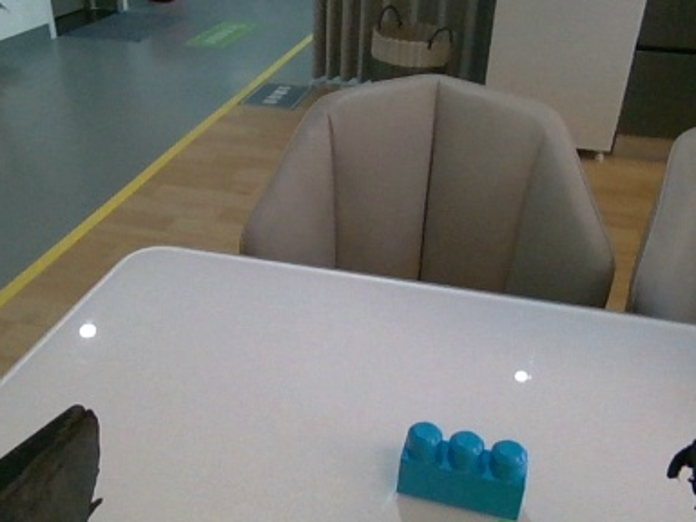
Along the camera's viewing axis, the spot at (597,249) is 878mm out.
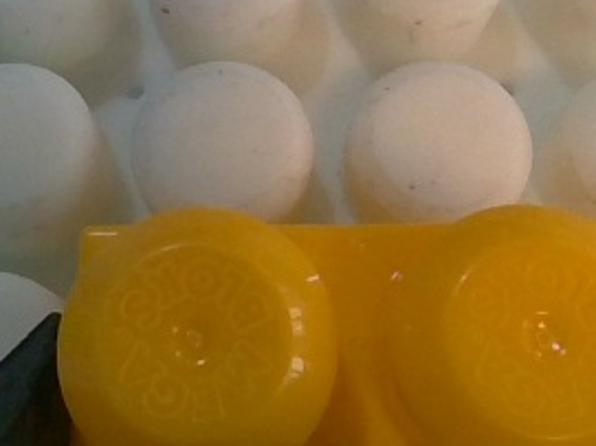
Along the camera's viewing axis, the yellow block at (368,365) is 90mm out.
